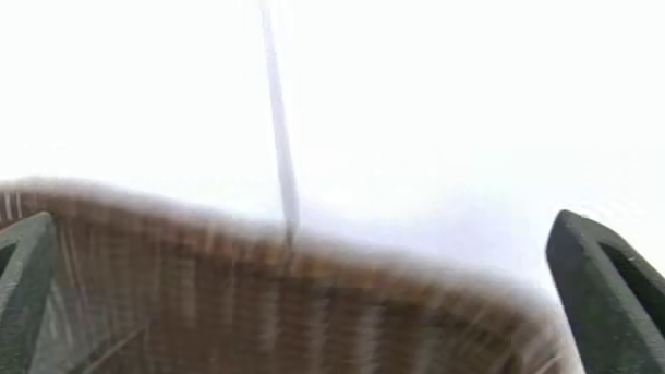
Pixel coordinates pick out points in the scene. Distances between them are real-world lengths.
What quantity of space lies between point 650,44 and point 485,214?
7.6 centimetres

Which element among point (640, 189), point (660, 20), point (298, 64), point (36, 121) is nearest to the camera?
point (660, 20)

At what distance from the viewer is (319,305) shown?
0.290 meters

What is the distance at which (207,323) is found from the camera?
0.324 meters

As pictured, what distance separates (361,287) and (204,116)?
0.094m

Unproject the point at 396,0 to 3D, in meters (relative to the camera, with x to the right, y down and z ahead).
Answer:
(0.019, -0.057, 0.232)

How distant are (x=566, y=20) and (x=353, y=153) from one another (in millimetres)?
86

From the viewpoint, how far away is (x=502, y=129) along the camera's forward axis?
238 millimetres

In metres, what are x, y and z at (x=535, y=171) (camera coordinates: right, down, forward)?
(0.064, -0.004, 0.241)

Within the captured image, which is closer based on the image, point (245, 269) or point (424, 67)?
point (424, 67)

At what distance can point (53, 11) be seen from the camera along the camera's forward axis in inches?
11.70

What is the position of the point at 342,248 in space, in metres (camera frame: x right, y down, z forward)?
(0.003, 0.026, 0.295)

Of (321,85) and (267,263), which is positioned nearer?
(321,85)

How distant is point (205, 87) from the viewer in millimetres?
283

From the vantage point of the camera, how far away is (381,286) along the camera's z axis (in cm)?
27.7

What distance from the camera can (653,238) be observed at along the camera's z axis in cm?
23.4

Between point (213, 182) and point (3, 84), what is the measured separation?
122 mm

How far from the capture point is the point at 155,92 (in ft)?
0.972

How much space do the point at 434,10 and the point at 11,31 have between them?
0.197 meters

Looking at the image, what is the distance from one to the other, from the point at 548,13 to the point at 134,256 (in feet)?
0.679

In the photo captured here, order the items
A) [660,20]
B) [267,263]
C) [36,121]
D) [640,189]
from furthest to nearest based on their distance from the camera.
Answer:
1. [36,121]
2. [267,263]
3. [640,189]
4. [660,20]

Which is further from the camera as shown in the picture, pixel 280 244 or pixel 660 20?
pixel 280 244

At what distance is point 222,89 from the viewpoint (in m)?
0.280
